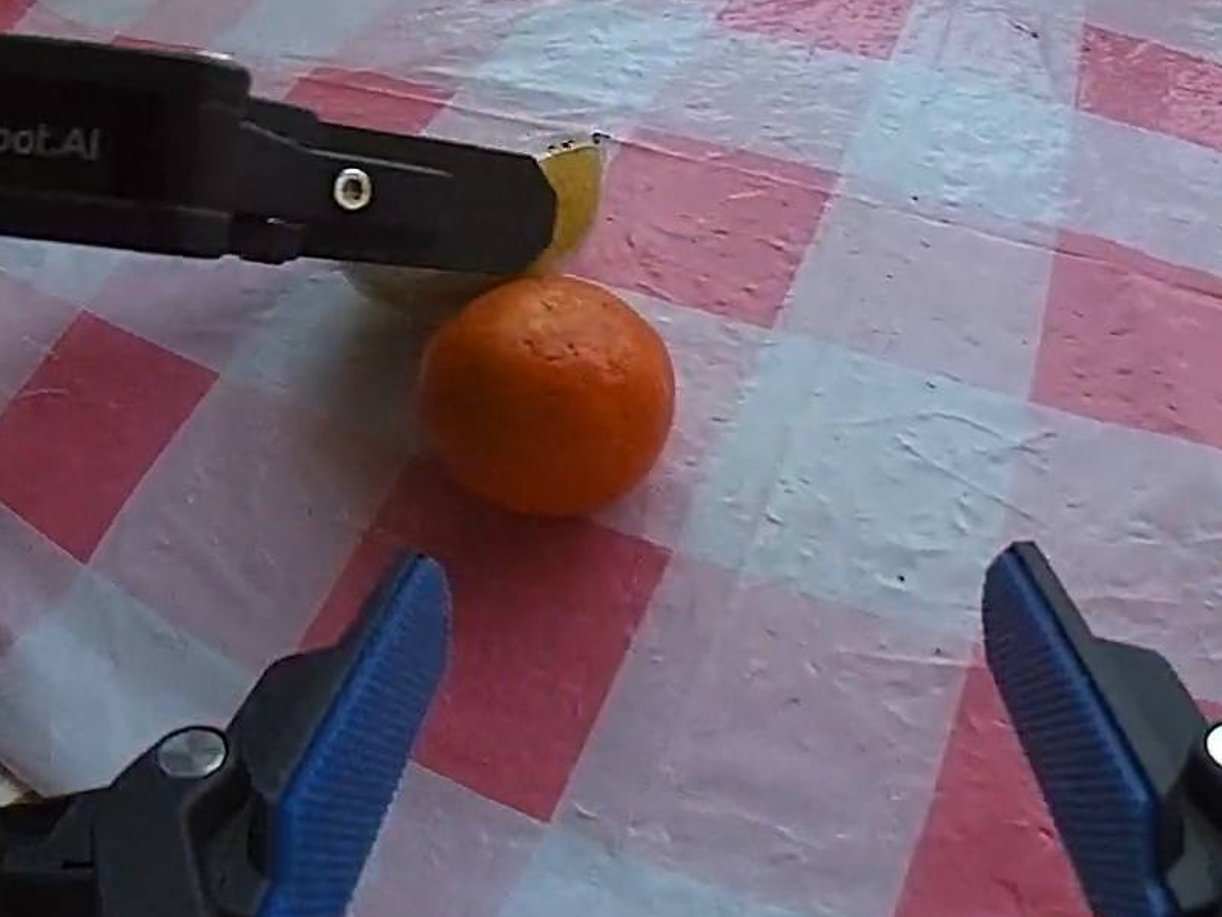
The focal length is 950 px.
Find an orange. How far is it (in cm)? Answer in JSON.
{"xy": [548, 378], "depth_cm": 15.2}
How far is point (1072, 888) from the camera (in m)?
0.12
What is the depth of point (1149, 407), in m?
0.19
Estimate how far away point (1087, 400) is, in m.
0.19
